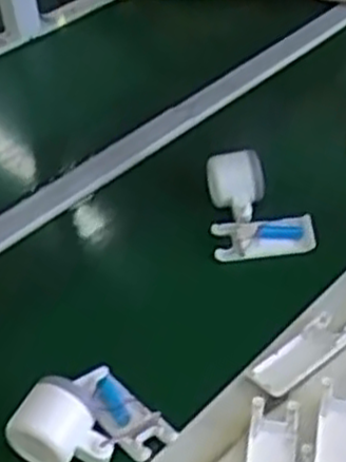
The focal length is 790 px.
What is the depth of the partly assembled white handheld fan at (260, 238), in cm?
88.0
